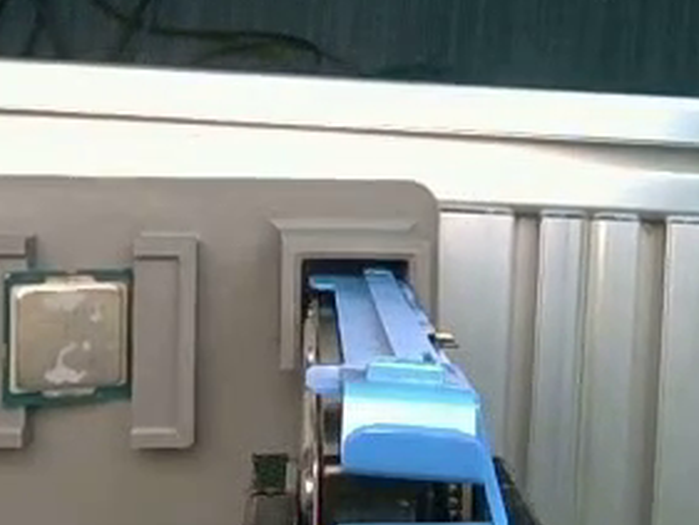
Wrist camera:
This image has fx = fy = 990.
the processor chip physical width (inches): 1.3
camera range to the processor chip (inches): 11.0
